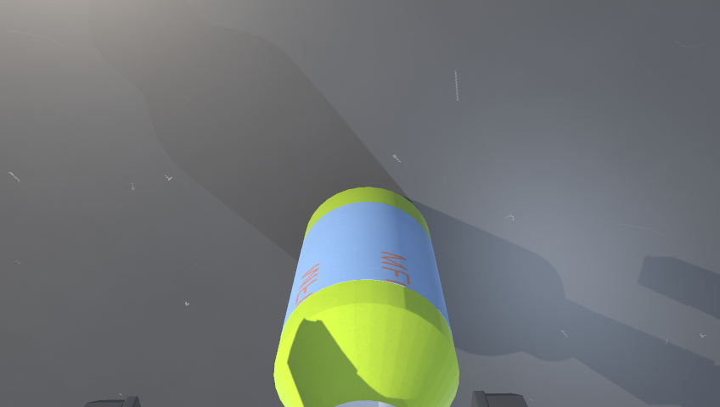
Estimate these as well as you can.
The Euclidean distance from the surface at (447, 97) to the bottle seen at (367, 310) measures 9.7 centimetres.
The 3D distance between the surface at (563, 260) and the surface at (270, 164) comes to 13.4 centimetres.
Ranking the surface at (563, 260) and the bottle seen at (367, 310) by depth, the farther comes out as the surface at (563, 260).
The real-world distance between the surface at (214, 157) and the surface at (89, 210) is approximately 6.2 centimetres.
The distance between the camera and the surface at (214, 157) comes out to 21.5 centimetres.
The estimated depth of the surface at (270, 164) from the camera is 21.6 centimetres.
The distance separating the surface at (300, 219) and the surface at (299, 2) is roughly 8.7 centimetres.
Looking at the surface at (300, 219) and the surface at (299, 2), what sits nearer the lens is the surface at (299, 2).
